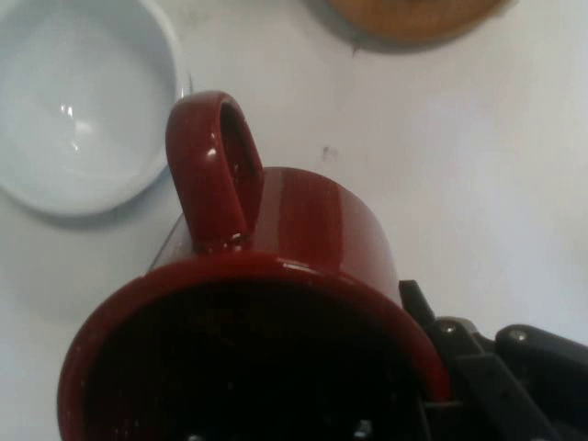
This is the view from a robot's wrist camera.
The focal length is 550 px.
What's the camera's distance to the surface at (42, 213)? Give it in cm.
It's about 40.5 centimetres away.
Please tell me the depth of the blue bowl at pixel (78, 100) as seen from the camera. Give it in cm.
That's 38.9 centimetres.
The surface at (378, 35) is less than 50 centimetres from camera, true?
yep
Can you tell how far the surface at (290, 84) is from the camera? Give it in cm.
It's roughly 37.4 centimetres from the lens.
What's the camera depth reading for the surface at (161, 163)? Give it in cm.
It's about 35.4 centimetres away.
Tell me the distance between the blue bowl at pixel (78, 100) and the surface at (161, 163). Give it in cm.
approx 8.7 centimetres
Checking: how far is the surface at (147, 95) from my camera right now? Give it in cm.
Its depth is about 38.2 centimetres.
